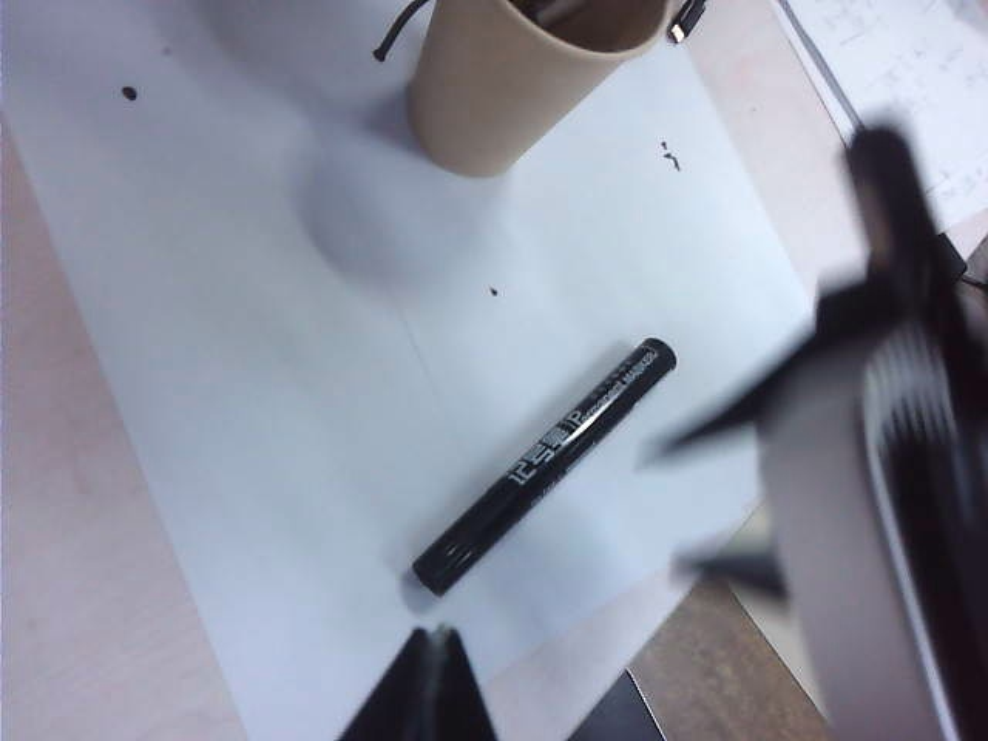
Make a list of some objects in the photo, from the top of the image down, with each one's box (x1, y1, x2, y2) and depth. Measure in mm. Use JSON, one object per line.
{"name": "beige cup", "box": [408, 0, 667, 176], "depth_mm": 233}
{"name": "white paper sheet", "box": [6, 0, 807, 741], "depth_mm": 251}
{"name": "white paper sheet", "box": [783, 0, 988, 230], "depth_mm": 466}
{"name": "black marker pen", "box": [412, 338, 676, 596], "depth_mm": 262}

